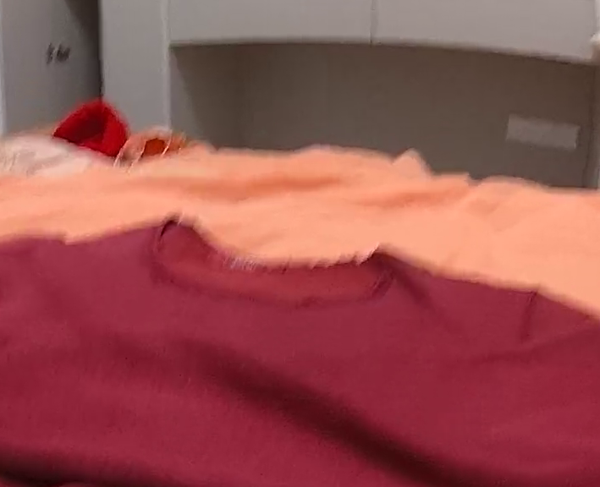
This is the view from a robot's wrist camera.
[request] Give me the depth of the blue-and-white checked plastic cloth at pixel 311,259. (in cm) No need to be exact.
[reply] not in this picture
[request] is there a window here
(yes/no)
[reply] no
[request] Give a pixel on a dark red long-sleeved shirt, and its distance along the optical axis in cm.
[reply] 247,355, 27 cm
